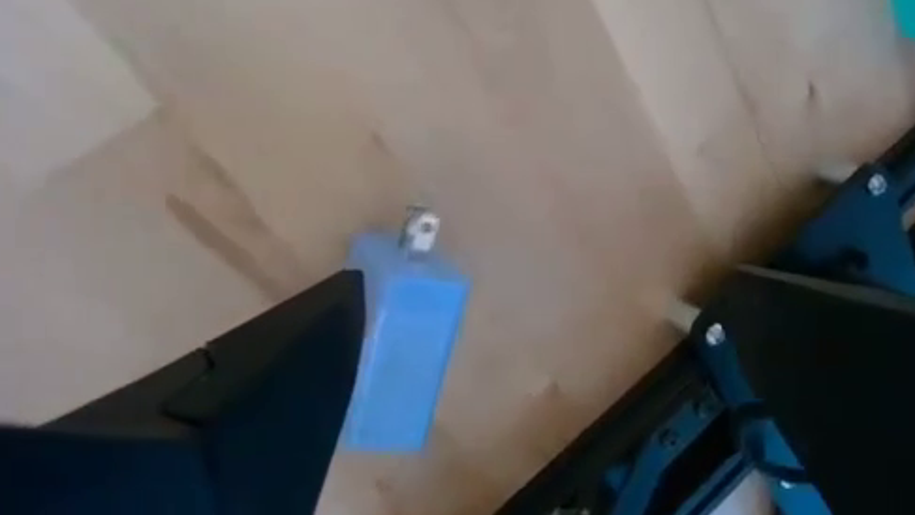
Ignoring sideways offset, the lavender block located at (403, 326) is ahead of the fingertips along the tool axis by 5.4 centimetres.
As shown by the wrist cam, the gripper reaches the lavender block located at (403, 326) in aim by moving down.
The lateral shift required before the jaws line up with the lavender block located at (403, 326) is 3.7 centimetres left.
